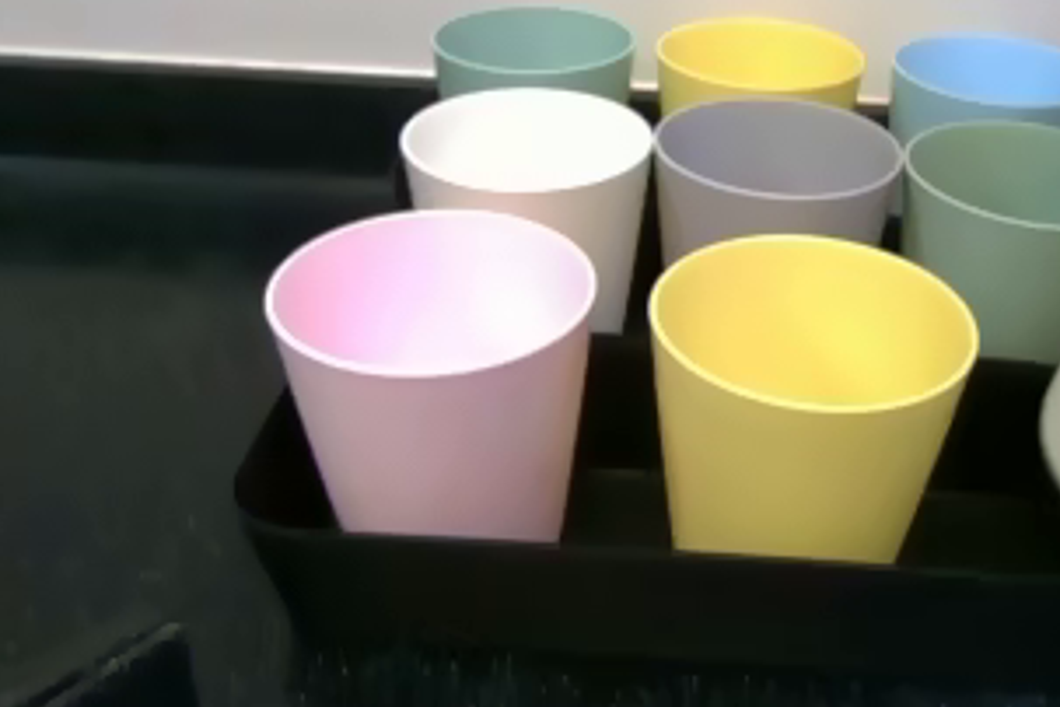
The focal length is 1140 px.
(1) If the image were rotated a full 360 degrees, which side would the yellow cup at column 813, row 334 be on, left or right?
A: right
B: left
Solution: A: right
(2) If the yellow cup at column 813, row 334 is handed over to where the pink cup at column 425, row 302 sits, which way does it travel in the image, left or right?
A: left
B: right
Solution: A: left
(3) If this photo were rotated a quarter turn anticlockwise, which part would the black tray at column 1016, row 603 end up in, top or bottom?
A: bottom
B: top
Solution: B: top
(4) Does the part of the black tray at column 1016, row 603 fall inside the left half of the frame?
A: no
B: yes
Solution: A: no
